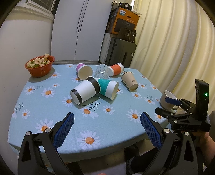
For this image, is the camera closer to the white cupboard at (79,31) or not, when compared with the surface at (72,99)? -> no
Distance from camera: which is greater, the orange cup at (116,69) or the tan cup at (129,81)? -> The orange cup, I'd say.
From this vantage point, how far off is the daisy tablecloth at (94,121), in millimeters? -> 239 mm from the camera.
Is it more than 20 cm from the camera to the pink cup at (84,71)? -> yes
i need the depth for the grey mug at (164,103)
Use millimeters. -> 351 mm.
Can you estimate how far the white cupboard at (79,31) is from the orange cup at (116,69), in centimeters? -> Estimated: 130.8 cm.
